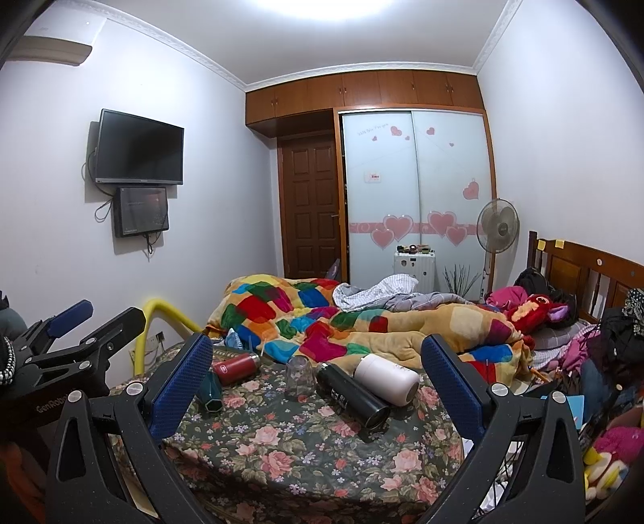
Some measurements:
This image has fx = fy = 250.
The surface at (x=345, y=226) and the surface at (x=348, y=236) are 0.1 m apart.
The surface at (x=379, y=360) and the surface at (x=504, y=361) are 0.5 m apart.
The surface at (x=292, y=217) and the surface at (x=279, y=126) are 1.2 m apart.
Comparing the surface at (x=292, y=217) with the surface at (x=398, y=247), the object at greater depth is the surface at (x=292, y=217).
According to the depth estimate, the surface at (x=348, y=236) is 2.4 m from the camera.
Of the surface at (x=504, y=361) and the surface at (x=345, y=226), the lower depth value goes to the surface at (x=504, y=361).
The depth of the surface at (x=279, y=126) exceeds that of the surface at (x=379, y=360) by 2.1 m.
